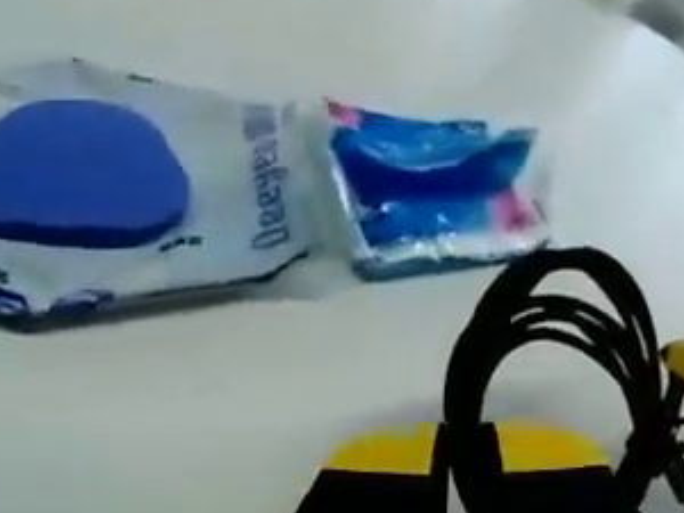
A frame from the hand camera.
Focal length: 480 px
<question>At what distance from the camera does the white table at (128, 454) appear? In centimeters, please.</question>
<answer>Around 14.1 cm.</answer>
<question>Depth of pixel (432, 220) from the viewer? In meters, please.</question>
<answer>I'd say 0.244 m.</answer>
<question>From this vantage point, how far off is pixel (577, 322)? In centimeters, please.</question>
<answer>15.6 cm.</answer>
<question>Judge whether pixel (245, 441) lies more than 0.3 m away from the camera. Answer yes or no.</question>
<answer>No</answer>
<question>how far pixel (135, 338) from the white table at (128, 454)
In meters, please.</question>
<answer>It's about 0.043 m.</answer>
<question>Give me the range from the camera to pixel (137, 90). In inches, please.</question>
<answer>Around 8.5 in.</answer>
